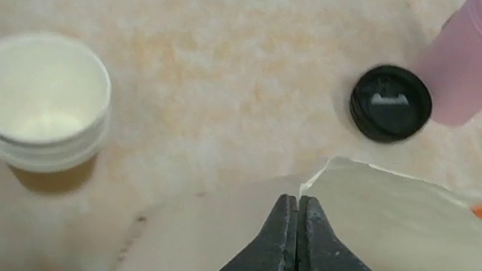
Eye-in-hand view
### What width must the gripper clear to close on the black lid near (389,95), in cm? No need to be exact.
9 centimeters wide.

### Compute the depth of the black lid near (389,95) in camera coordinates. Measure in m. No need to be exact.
0.58 meters from the camera.

